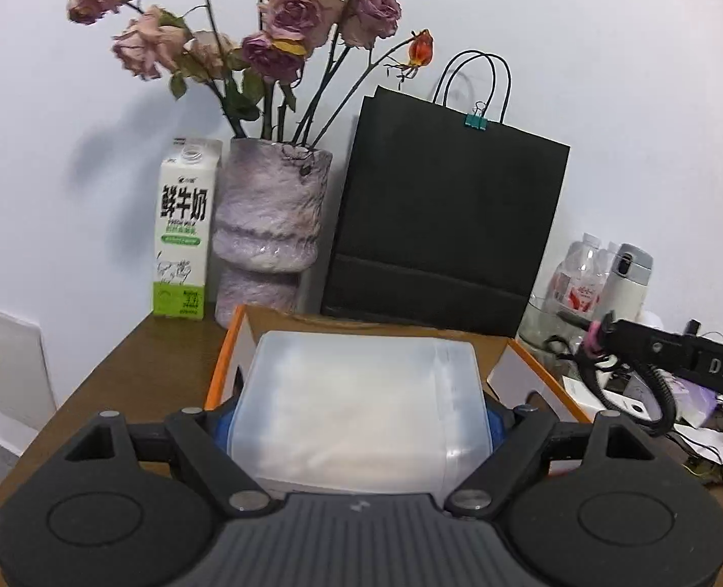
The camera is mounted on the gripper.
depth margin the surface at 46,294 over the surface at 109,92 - 0.106 m
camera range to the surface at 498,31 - 0.440 m
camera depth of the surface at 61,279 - 0.542 m
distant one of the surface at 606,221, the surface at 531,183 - the surface at 606,221
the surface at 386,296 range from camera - 0.455 m
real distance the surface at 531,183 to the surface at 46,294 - 0.838 m
